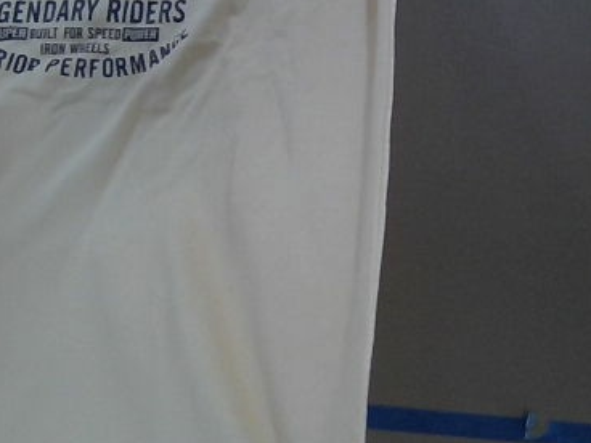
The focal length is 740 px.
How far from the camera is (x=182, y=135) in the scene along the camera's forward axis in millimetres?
360

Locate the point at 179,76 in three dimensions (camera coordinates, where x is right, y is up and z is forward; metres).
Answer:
(-0.058, 0.073, 0.367)

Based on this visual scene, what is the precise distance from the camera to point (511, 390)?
0.336 meters

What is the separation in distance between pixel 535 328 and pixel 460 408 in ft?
0.161

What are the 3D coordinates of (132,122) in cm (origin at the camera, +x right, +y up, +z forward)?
(-8.1, 4.9, 36.5)

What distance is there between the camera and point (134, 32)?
374 millimetres

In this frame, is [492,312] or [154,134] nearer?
[492,312]

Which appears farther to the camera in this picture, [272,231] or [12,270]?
[12,270]

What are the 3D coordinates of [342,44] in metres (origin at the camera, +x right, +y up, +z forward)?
(0.023, 0.086, 0.355)

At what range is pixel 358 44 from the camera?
13.94 inches

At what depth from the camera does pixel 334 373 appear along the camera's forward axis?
0.324m

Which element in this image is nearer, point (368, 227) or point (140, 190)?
point (368, 227)

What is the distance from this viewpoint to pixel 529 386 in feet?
1.102

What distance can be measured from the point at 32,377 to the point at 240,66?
7.03 inches

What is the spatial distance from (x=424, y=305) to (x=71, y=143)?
0.622 feet

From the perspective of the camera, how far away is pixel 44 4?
0.381 meters

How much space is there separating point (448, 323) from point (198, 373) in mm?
114

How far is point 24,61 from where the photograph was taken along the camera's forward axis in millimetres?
378

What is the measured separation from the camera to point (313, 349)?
32.7 centimetres

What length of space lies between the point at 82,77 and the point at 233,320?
14.9 cm

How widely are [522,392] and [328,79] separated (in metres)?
0.167
